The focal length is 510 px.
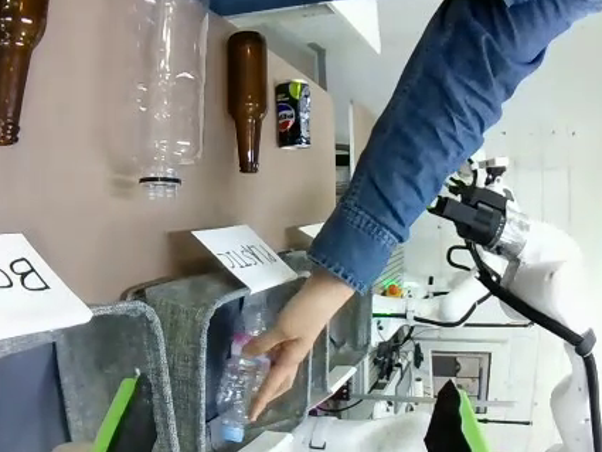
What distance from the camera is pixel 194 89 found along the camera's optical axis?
494mm

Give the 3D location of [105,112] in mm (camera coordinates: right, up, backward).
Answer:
(-186, 112, -463)

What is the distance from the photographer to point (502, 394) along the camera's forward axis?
10.730ft

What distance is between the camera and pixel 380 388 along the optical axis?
2.382 m

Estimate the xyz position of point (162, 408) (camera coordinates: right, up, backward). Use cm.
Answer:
(-11.1, -14.6, -38.4)

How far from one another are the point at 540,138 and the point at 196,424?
3617mm

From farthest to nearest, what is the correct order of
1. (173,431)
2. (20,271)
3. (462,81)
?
1. (462,81)
2. (173,431)
3. (20,271)

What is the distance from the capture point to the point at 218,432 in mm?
604

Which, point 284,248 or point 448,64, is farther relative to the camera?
point 284,248

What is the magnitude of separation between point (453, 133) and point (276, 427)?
0.444 m

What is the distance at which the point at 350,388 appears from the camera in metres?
2.092

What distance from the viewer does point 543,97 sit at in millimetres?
3419

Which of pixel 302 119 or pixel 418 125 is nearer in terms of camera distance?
pixel 418 125

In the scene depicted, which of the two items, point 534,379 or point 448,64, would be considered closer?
point 448,64

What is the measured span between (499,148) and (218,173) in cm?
334.6

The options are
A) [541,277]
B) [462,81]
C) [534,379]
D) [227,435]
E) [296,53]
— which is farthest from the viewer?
[296,53]

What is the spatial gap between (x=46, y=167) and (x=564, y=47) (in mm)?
3855

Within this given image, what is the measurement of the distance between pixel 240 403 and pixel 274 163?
38.1cm

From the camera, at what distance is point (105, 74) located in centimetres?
46.2

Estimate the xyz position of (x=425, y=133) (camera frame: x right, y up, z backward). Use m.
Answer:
(0.133, 0.098, -0.531)

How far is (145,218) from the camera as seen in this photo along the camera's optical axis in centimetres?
52.1

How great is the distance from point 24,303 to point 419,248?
345.9cm

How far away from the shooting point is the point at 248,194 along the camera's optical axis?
0.741 metres
